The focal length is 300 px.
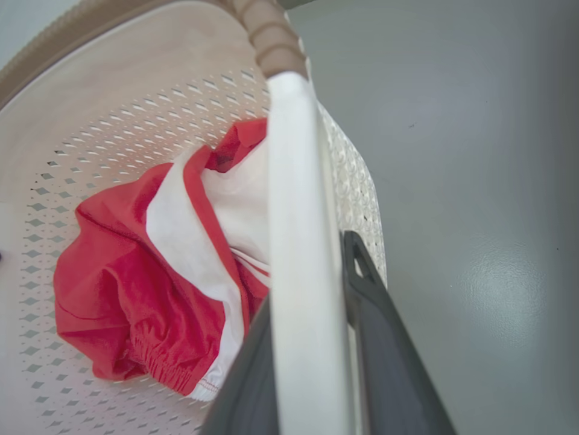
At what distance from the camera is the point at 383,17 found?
0.221 metres

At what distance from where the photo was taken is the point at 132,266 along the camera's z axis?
200 mm

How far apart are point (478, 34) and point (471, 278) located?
0.168 meters

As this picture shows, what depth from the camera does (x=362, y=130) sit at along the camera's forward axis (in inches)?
8.66

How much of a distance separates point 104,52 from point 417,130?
0.188m

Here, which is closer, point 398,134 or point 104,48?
point 104,48

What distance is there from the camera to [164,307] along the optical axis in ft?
0.646

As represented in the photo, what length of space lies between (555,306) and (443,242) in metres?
0.073

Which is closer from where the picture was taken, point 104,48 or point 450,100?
point 104,48

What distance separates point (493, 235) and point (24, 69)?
0.887ft

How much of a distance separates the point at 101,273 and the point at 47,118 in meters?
0.097

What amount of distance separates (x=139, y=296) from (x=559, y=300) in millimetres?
258

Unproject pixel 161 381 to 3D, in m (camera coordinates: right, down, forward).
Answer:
(-0.076, 0.099, 0.184)

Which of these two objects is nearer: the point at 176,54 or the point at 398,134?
the point at 176,54

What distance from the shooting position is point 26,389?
211 millimetres

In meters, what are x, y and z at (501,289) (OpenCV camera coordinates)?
(0.134, 0.045, 0.173)

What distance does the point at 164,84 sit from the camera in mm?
165

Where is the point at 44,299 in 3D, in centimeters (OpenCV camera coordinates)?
(-18.1, 6.1, 23.1)

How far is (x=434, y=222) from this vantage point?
193mm

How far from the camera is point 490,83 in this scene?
0.606 feet

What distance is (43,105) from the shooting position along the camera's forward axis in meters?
0.169
